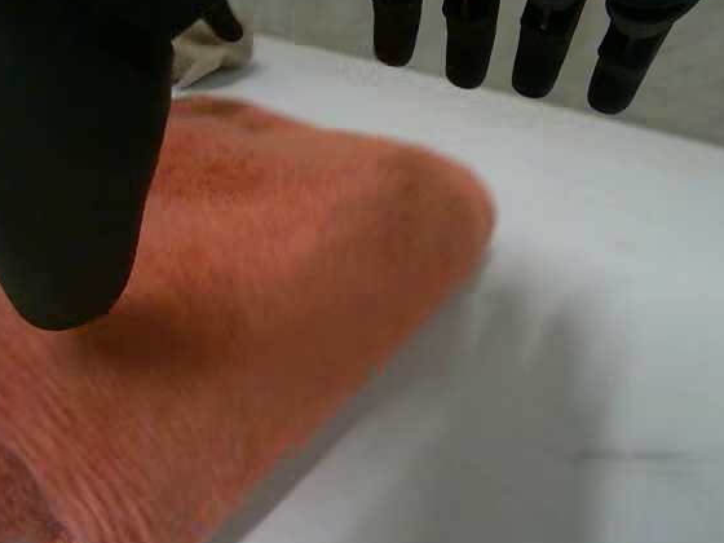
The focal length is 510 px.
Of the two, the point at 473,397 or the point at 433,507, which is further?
the point at 473,397

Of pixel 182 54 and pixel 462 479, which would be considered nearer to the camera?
pixel 462 479

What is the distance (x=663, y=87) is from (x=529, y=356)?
1.607 ft

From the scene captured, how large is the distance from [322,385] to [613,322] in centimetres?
13.9

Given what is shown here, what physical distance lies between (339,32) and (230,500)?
751 millimetres

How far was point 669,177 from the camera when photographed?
0.41m

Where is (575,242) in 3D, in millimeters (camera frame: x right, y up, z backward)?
(123, 17, -289)

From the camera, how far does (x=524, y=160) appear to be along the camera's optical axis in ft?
1.33

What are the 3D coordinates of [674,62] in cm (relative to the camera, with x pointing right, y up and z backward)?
(33.2, 22.2, -52.7)

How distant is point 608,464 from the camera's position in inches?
6.29

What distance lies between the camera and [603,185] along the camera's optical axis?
37.6cm

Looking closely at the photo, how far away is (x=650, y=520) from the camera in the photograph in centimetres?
14.5

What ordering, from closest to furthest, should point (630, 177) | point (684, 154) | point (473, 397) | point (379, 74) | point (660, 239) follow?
point (473, 397), point (660, 239), point (630, 177), point (684, 154), point (379, 74)

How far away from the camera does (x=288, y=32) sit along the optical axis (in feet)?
2.68

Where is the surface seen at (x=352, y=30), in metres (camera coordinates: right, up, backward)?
(-0.014, 0.355, -0.745)

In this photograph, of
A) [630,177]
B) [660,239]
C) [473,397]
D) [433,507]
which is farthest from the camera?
[630,177]

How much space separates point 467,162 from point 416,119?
115 mm

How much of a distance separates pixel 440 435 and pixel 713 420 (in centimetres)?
10.2

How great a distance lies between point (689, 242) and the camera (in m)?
0.30

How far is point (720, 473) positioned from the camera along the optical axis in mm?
160

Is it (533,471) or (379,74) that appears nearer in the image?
(533,471)

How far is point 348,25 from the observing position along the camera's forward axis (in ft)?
2.45

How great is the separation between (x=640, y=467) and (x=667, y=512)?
15 millimetres
